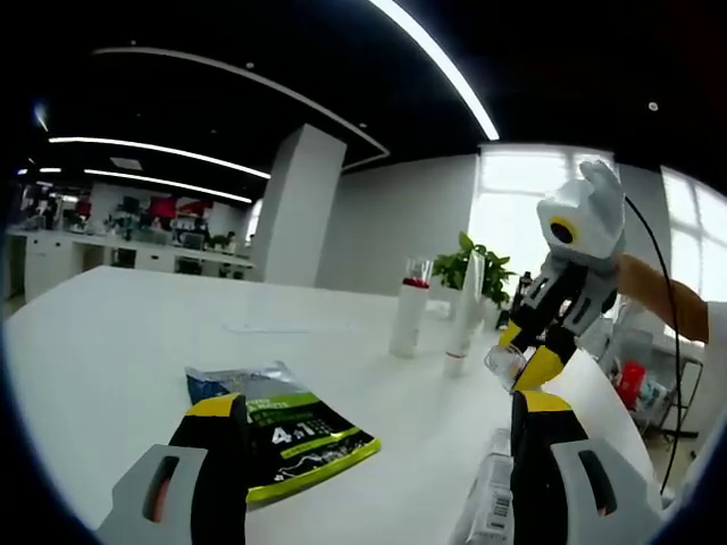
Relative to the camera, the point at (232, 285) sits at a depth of 67.3cm.
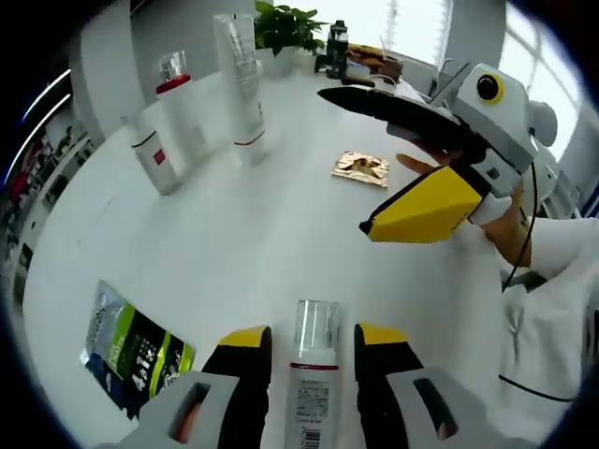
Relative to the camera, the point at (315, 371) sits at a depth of 8.9cm.
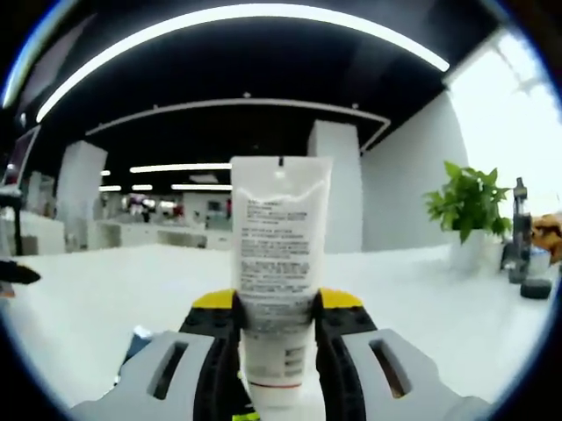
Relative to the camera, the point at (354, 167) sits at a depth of 266.5cm.
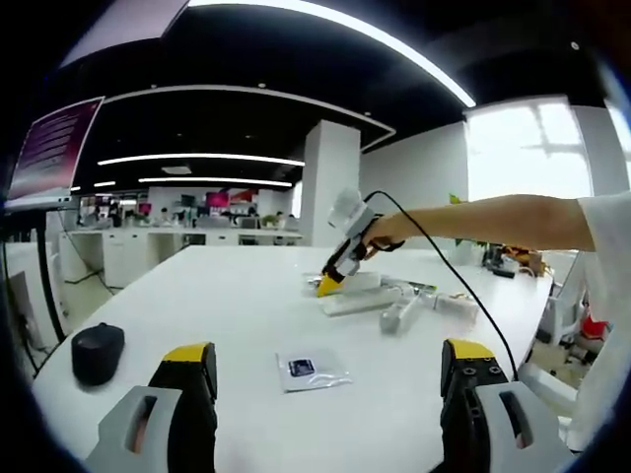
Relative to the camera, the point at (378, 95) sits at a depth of 218.8cm.
